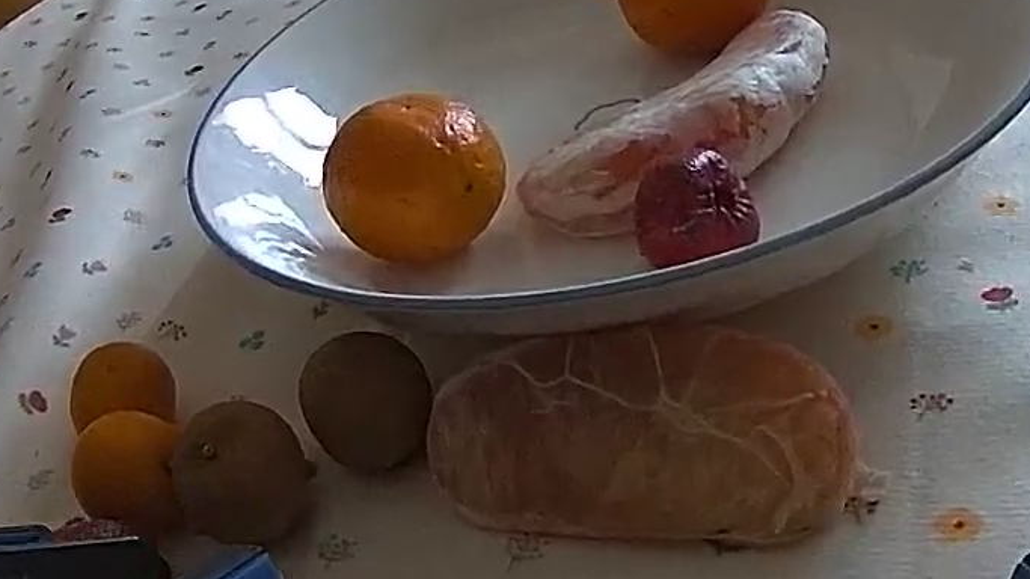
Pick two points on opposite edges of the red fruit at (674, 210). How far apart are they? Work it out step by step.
True size ≈ 2.3 cm
Opposite edges: (633, 222), (747, 191)
Size in the image = √((747 - 633)² + (222 - 191)²) = 118 px
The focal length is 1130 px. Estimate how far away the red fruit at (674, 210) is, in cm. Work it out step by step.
Depth = focal length × true size / size in the image = 1130 × 2.3 / 118 = 22.0 cm
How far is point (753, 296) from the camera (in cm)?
19.6
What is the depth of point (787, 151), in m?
0.260
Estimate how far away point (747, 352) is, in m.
0.189
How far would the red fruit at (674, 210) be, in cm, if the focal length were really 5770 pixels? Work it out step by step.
Depth = focal length × true size / size in the image = 5770 × 2.3 / 118 = 112.5 cm
